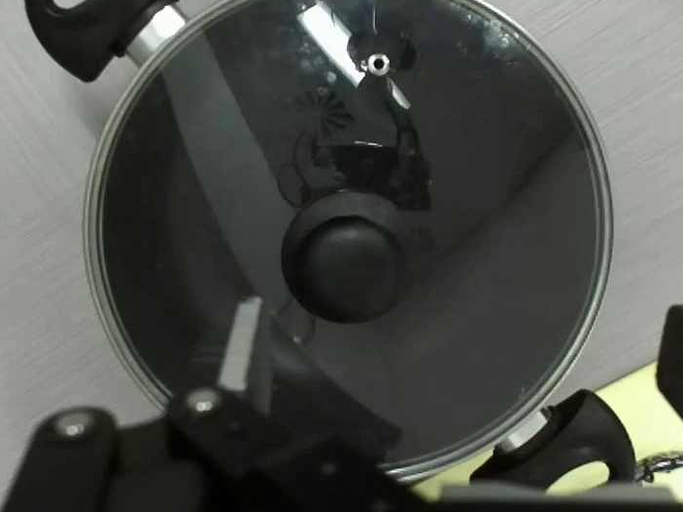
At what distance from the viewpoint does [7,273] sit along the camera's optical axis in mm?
472

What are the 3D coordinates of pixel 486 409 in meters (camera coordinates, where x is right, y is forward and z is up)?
(0.076, 0.377, -0.081)

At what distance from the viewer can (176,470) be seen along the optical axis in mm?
113

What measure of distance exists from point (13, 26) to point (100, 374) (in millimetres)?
232

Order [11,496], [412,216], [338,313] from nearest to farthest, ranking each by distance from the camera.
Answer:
[11,496]
[338,313]
[412,216]

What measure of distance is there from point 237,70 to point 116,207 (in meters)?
0.094

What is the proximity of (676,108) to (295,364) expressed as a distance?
0.916ft

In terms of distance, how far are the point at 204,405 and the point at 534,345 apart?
0.897 ft

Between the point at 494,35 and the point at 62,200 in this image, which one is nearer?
the point at 494,35

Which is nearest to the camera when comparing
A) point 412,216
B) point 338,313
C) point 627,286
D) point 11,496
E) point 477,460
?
point 11,496

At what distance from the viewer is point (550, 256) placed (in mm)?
346

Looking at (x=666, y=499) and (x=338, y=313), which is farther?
(x=338, y=313)

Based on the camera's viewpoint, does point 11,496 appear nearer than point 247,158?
Yes

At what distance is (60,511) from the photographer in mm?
92

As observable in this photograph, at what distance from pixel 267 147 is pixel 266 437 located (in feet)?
0.838

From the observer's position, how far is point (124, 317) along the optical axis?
0.369 meters

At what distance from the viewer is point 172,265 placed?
0.384m

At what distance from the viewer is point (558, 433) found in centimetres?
37.8

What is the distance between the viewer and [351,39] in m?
0.321

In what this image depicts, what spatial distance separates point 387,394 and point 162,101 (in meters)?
0.195

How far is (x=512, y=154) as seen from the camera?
335 mm

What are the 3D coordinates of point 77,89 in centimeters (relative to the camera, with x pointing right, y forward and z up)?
(-16.5, 44.1, 10.4)

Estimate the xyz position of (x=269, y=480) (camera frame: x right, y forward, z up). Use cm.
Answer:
(-0.9, 9.2, -2.9)
